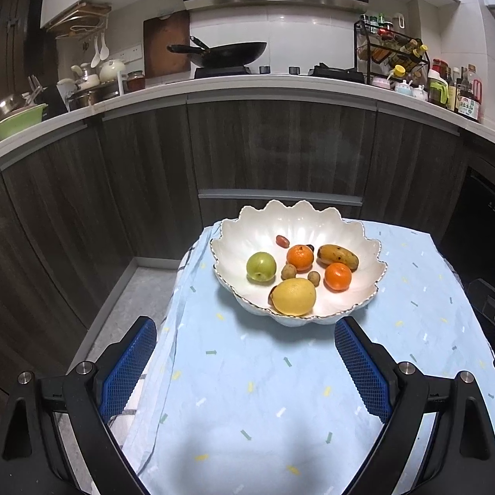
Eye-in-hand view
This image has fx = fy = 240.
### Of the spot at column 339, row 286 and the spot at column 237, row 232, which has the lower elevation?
spot at column 339, row 286

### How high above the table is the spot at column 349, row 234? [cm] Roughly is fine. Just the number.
4

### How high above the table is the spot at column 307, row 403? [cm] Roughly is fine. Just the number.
0

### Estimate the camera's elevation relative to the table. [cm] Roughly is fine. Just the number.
29

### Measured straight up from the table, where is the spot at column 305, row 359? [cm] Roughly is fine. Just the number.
0

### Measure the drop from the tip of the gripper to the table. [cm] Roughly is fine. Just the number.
18

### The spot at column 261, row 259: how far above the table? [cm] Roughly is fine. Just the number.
5

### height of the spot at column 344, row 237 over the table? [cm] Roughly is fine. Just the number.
3

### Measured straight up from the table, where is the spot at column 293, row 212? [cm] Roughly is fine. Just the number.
5

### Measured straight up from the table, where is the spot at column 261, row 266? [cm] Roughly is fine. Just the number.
4

